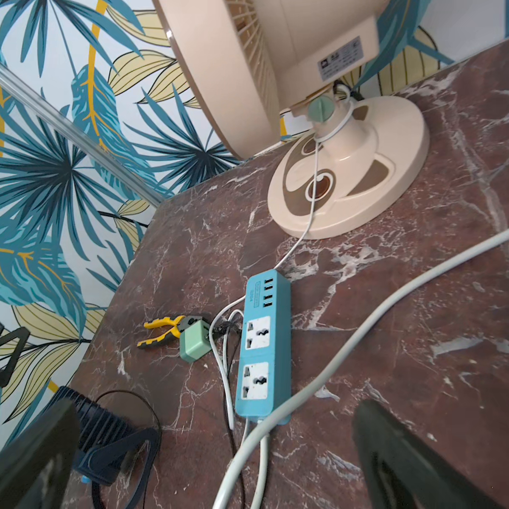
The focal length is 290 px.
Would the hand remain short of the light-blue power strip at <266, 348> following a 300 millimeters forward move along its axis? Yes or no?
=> No
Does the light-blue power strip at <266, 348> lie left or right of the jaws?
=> Right, no doubt.
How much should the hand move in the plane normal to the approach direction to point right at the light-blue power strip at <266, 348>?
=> Move 55 millimeters right and 141 millimeters down.
